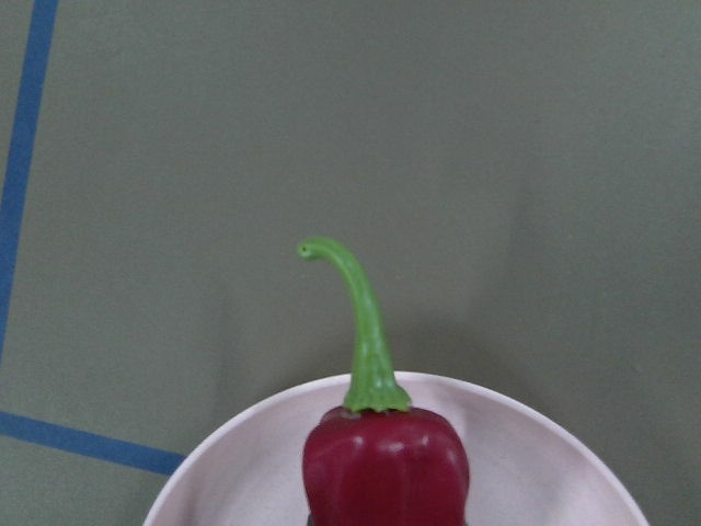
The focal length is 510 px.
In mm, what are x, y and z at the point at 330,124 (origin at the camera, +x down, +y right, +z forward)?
(-58, -8, 208)

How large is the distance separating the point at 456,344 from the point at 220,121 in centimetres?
13.3

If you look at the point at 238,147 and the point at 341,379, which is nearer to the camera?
the point at 341,379

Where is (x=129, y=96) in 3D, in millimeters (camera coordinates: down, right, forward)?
(-70, -92, 212)

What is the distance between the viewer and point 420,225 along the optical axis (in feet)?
0.679

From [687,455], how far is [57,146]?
0.289 m

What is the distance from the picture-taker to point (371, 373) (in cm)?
16.2

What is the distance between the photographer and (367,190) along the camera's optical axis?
20.8cm

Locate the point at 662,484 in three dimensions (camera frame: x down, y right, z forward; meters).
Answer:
(0.089, 0.126, 0.205)

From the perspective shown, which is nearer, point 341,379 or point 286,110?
point 341,379

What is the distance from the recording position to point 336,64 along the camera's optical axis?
0.207 metres

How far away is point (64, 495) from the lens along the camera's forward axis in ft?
0.719

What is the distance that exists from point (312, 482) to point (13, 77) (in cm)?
20.6

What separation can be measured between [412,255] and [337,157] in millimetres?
51

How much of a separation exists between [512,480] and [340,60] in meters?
0.182

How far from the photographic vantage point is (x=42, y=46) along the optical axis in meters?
0.213

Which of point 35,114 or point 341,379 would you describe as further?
point 35,114

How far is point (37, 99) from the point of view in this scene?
21.4 cm

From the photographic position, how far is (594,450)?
0.206 m

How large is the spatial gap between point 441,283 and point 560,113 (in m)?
0.083

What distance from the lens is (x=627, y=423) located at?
0.205 m
